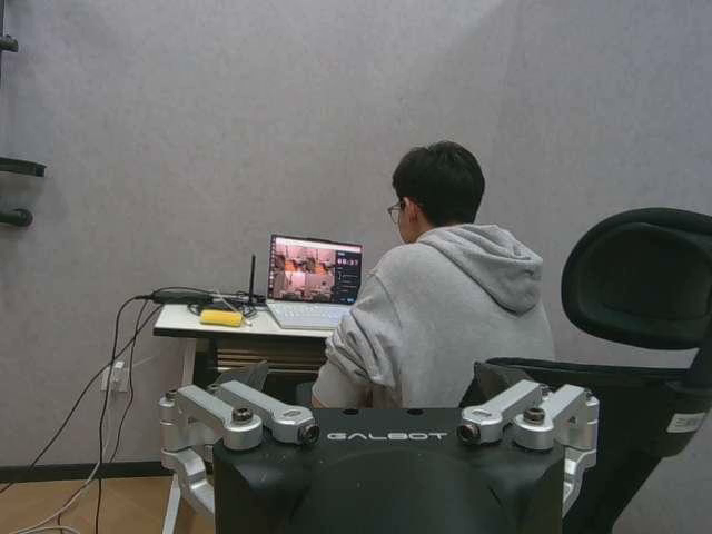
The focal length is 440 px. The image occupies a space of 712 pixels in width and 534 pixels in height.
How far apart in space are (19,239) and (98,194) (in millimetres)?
292

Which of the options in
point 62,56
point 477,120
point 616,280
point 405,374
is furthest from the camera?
point 477,120

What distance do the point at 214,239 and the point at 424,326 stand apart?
112.1 cm

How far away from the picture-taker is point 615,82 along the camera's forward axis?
1.354 meters

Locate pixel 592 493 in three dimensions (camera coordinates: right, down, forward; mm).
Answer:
(378, 350, 674)

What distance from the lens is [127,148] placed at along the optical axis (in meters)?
1.510

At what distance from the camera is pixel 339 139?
172.1cm

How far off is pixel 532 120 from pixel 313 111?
85.7 centimetres

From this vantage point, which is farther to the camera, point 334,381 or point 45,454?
point 45,454

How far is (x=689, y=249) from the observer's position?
1.490 ft

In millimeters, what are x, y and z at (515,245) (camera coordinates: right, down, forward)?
(311, -46, 821)

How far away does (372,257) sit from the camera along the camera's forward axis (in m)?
1.811

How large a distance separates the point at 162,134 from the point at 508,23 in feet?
4.936

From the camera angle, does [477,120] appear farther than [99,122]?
Yes

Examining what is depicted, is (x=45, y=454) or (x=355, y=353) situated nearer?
(x=355, y=353)

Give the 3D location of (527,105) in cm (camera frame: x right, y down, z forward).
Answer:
(71.0, -66.1, 173.7)

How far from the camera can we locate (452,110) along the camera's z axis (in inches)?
72.62

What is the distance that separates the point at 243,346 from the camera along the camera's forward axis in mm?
1270

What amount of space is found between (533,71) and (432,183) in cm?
117.4

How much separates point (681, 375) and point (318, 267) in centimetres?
118.7

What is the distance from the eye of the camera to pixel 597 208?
54.06 inches

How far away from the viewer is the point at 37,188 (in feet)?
4.748

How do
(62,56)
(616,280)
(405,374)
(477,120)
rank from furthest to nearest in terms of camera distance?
1. (477,120)
2. (62,56)
3. (405,374)
4. (616,280)
